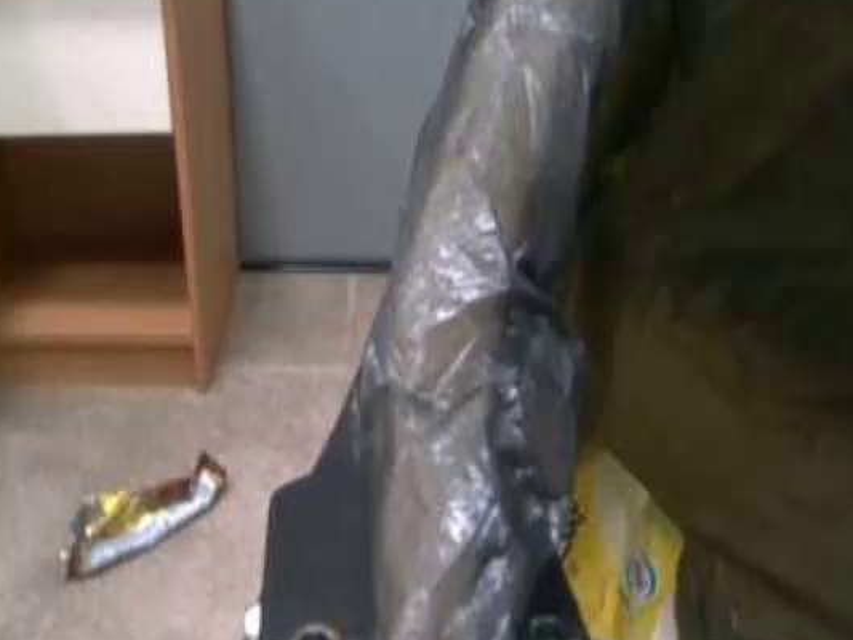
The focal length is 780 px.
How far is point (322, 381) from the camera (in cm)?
108.7
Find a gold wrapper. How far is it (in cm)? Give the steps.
Pixel: (116, 525)
Edge pixels: (66, 547), (226, 474)
Span in pixels = √((226 − 66)² + (547 − 474)²) = 176 px
Real span ≈ 19.1 cm
Depth = focal length × real span ÷ span in pixels = 780 × 19.1 ÷ 176 = 84.6 cm
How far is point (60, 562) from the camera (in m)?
0.841
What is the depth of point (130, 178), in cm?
127.7
